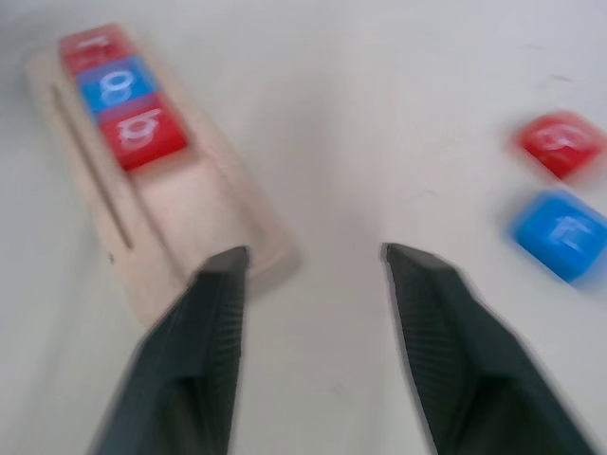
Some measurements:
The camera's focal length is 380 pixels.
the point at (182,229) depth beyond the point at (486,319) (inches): 3
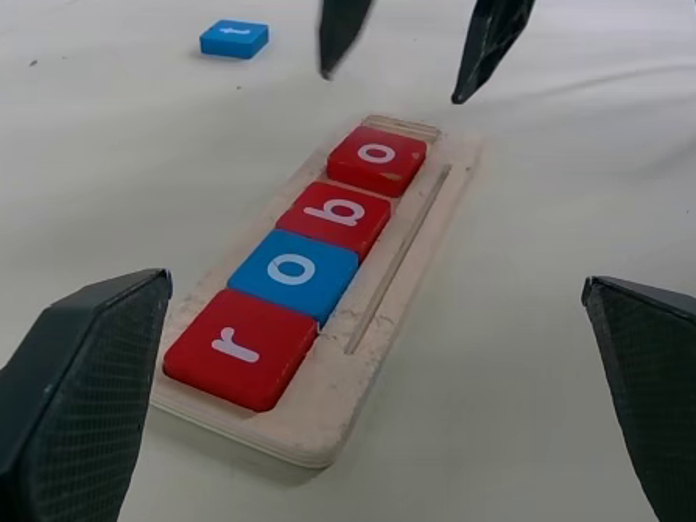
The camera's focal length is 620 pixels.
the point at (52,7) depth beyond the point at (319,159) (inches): 6
